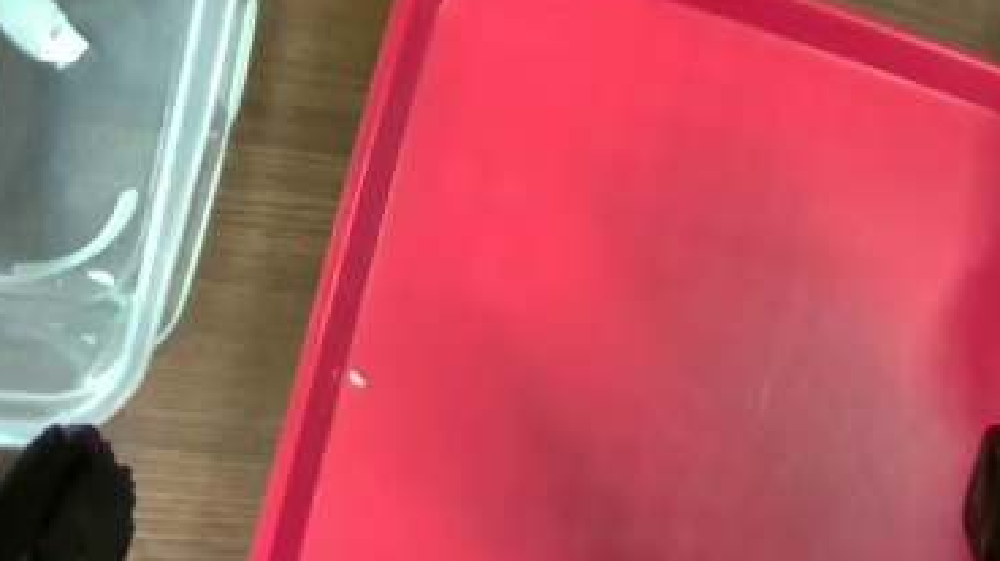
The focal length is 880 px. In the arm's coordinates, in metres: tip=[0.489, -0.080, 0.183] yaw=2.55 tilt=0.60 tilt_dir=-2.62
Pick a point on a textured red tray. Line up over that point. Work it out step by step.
Textured red tray: pixel (719, 264)
Where the gripper would land: (369, 310)
Error right in the image ~ 0.121 m
Error up in the image ~ 0.013 m
Image right, in the arm's axes = (cos(yaw), sin(yaw)) = (cos(2.55), sin(2.55)) = (-0.830, 0.558)
Image up, in the arm's axes = (-sin(yaw), cos(yaw)) = (-0.558, -0.830)
Move = error right * image right + error up * image up = 0.121 * (-0.830, 0.558) + 0.013 * (-0.558, -0.830) = (-0.108, 0.057) m
Target = tip + move = (0.489, -0.080) + (-0.108, 0.057) = (0.381, -0.023) m
Length of the move = sqrt((-0.108)**2 + 0.057**2) = 0.122 m
Already lined up (within 0.02 m)? 0.122 >= 0.02, so no
